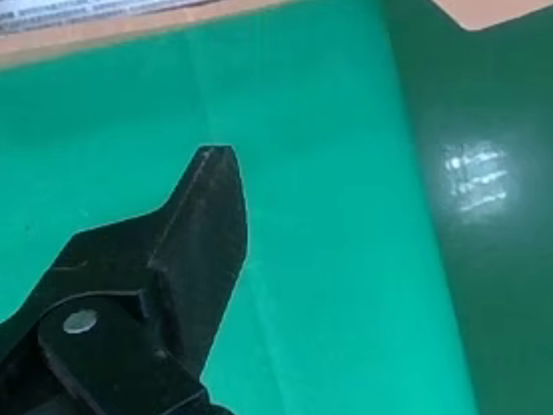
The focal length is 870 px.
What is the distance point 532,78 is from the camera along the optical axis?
1.626ft

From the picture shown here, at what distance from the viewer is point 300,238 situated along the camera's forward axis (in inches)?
17.10

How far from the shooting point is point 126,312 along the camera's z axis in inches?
4.47

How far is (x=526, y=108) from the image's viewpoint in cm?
49.4

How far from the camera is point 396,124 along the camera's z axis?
0.457 metres

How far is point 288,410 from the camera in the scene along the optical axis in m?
0.432

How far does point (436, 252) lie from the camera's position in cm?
46.7

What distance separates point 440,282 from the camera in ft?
1.536

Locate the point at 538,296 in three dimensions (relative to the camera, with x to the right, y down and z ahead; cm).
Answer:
(15.2, 5.3, 49.6)

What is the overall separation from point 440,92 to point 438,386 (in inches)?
6.21

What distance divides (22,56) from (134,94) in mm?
57

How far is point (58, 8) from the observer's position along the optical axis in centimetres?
38.6

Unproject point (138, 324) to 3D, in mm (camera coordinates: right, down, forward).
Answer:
(-15, 13, 106)

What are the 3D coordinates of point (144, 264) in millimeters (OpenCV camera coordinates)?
(-16, 7, 118)

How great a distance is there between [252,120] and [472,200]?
0.442 feet

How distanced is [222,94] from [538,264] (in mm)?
211

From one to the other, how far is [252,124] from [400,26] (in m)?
0.100

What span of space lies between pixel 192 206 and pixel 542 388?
1.357 feet
